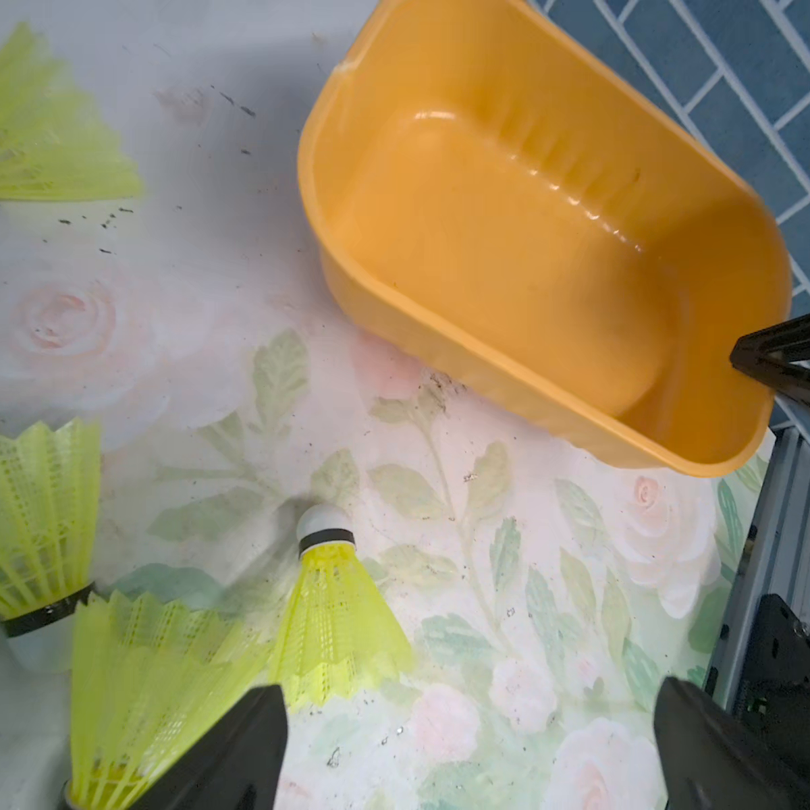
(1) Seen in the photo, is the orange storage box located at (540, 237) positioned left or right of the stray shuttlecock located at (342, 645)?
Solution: right
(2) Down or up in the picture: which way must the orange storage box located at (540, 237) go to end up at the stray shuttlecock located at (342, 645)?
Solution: down
